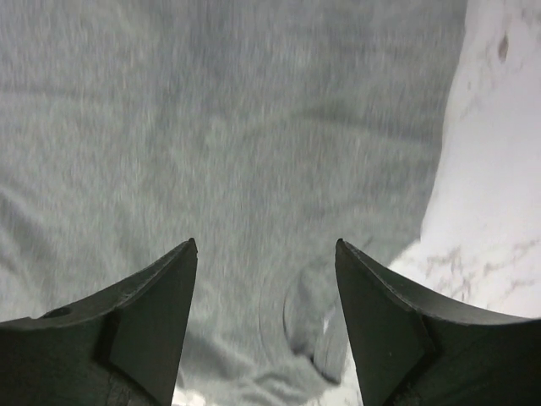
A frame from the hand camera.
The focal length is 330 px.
How far back from the lens is the point at <396, 347>?
0.079 m

Does the point at <51, 112> or the point at <100, 249> sit farther from the camera?
the point at <100, 249>

When you look at this photo, can you tell me which of the two, the point at <435, 243> or the point at <270, 76>, is positioned farther away from the camera that took it?
the point at <435, 243>

From where this photo was taken, how far away is the point at <75, 130>?
0.231 m

What depth would a depth sensor at the camera report for the point at <397, 262>?
0.251 m

Taking depth into account, what's the distance between the point at <396, 347> and the point at <51, 112>?
0.255 m

